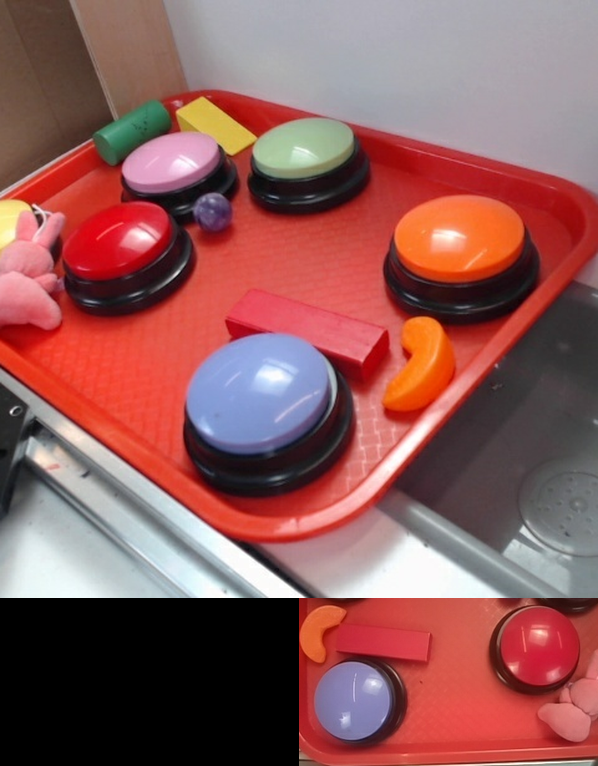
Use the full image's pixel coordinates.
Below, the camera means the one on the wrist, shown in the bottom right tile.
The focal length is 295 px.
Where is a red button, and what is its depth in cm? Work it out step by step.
Location: (537, 646)
Opposite edges: (489, 650), (579, 650)
Size in the image = 579 − 489 = 90 px
Real size ≈ 8.4 cm
Distance = focal length × real size / size in the image = 295 × 8.4 / 90 = 27.5 cm
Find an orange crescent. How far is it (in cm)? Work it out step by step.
Location: (319, 631)
Opposite edges: (307, 655), (330, 605)
Size in the image = √((330 − 307)² + (655 − 605)²) = 55 px
Real size ≈ 5.4 cm
Distance = focal length × real size / size in the image = 295 × 5.4 / 55 = 29.0 cm
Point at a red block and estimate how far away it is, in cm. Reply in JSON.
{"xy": [383, 641], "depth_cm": 27.6}
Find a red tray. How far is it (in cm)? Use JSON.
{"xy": [443, 734], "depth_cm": 29.2}
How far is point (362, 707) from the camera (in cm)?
25.9
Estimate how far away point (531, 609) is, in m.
0.269
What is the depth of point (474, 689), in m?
0.294
